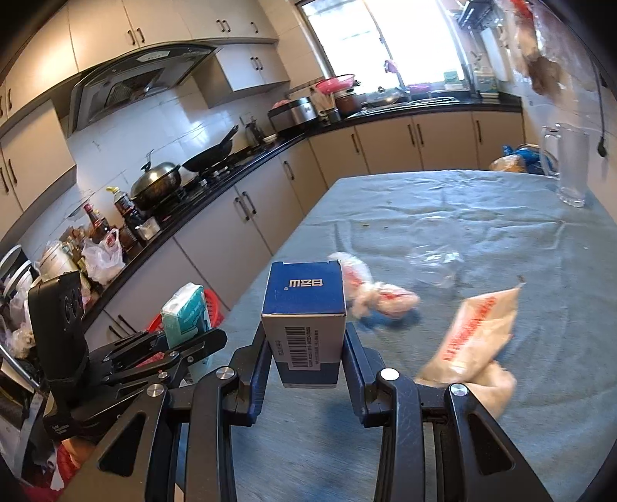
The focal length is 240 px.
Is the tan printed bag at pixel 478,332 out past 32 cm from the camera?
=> No.
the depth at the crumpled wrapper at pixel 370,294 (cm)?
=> 22.9 cm.
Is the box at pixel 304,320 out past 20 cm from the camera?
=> No.
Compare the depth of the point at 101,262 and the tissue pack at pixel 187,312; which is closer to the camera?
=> The tissue pack at pixel 187,312.
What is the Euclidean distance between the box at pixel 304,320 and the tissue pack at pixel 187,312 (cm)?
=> 11.1 cm.
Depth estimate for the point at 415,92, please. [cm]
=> 122.9 cm.
